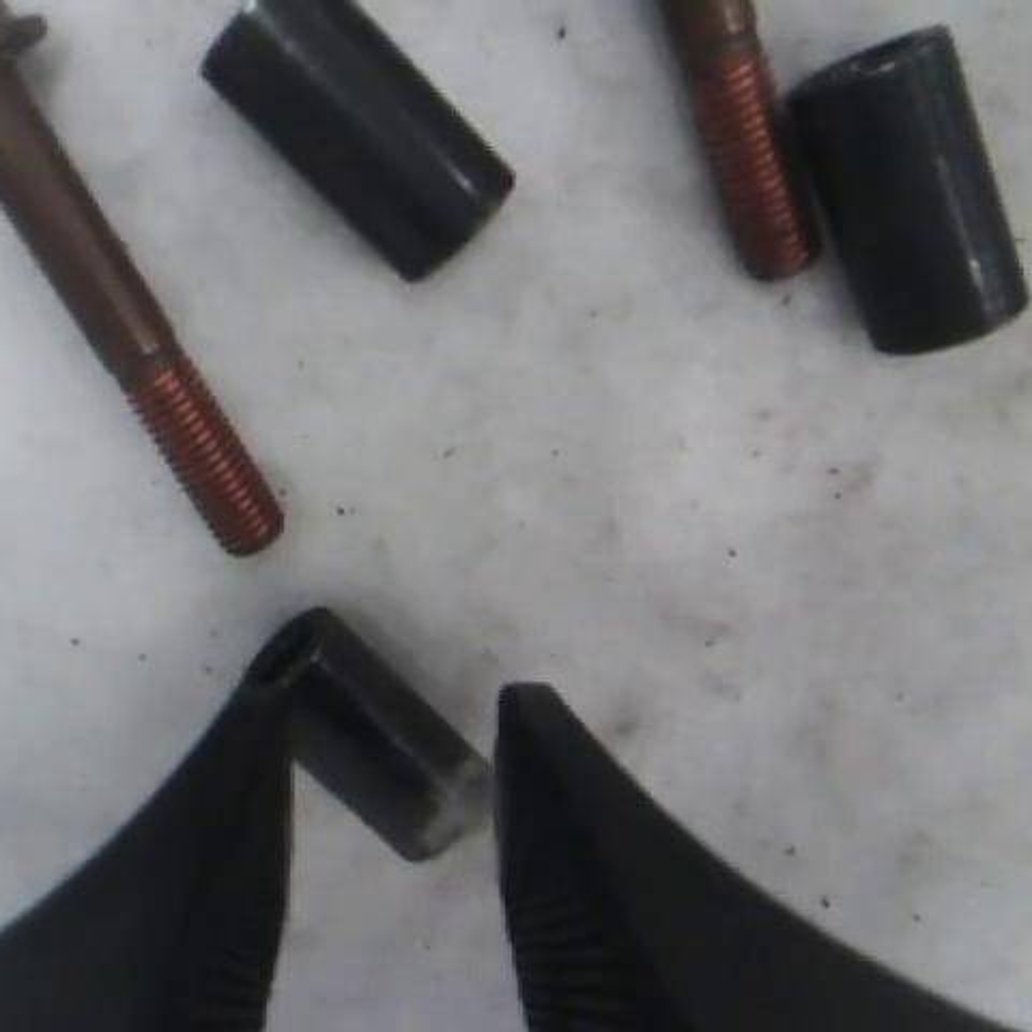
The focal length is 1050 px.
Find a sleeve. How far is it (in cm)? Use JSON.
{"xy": [375, 757], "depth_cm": 13.8}
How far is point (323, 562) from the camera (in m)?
0.143
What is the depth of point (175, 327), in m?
0.132
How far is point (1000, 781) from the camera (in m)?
0.159
